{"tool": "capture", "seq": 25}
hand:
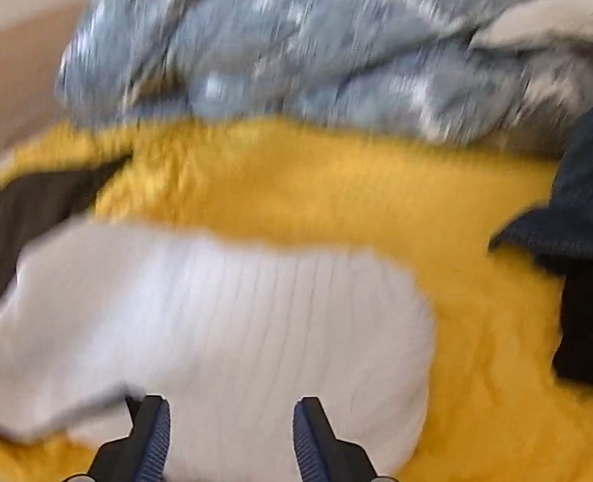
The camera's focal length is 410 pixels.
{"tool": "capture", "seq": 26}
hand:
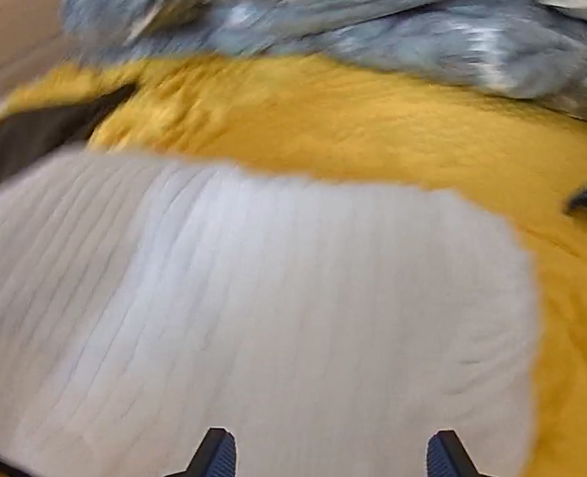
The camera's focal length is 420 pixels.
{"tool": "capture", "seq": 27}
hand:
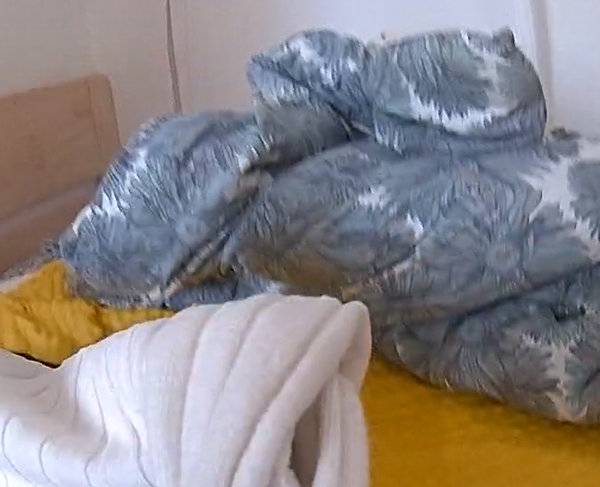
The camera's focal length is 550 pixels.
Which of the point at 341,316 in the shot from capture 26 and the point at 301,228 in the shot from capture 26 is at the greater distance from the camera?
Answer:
The point at 301,228 in the shot from capture 26.
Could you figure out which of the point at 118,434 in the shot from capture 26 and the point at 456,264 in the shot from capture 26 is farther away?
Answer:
The point at 456,264 in the shot from capture 26.
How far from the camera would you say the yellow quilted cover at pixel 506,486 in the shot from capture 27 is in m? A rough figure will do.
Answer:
0.43 m.
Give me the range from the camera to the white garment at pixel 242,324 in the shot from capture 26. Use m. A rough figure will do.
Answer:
0.19 m.
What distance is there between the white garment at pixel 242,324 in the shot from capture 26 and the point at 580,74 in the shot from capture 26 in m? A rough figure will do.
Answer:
0.44 m.
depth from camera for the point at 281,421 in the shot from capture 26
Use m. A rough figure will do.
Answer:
0.16 m.
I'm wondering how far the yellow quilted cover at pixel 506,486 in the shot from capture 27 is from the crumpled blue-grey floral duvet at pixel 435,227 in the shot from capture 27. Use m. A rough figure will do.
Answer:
0.25 m.
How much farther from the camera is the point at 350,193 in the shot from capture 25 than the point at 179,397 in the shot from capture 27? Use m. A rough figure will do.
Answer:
0.38 m.
